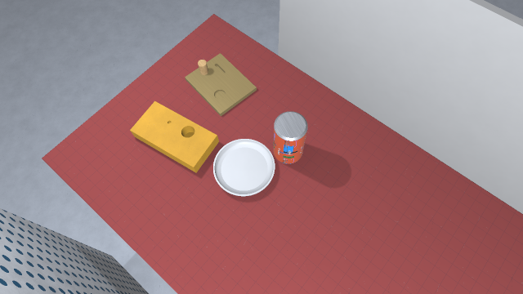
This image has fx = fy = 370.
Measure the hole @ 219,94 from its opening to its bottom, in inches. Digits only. 0.2
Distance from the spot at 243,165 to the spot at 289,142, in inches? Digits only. 5.6
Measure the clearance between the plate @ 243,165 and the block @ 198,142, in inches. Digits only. 0.8
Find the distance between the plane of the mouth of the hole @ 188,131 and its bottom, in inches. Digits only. 1.2
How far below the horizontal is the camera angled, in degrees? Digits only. 64
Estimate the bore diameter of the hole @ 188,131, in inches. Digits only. 1.2
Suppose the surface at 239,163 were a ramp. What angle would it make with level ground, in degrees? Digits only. 0
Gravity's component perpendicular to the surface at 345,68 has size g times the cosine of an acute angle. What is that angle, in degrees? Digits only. 90
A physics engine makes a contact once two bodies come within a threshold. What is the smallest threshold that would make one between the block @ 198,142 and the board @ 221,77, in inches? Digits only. 2.3
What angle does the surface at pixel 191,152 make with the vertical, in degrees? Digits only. 90
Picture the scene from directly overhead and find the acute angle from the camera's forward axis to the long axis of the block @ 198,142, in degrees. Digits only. 57
